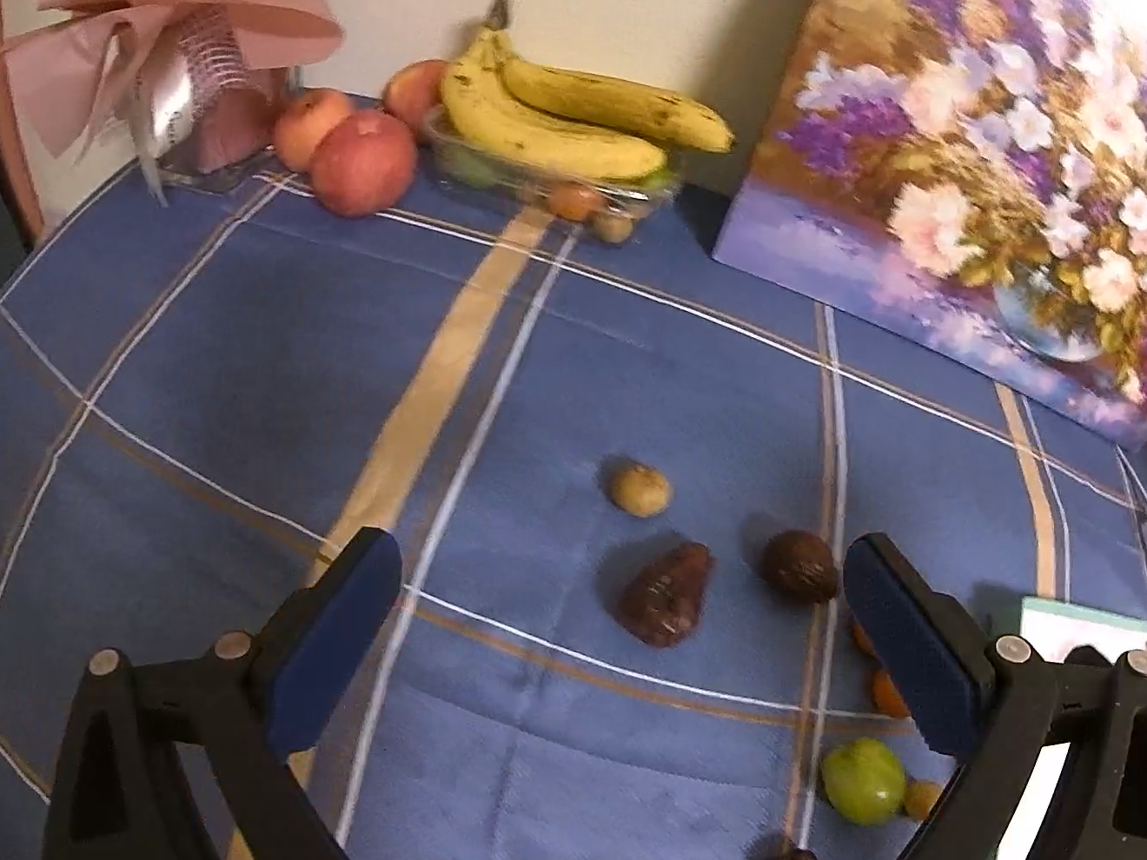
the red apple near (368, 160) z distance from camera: 298 millimetres
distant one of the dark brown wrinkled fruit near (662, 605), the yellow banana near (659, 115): the yellow banana
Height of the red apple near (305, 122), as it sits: 57 millimetres
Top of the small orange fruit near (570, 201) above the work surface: 27 millimetres
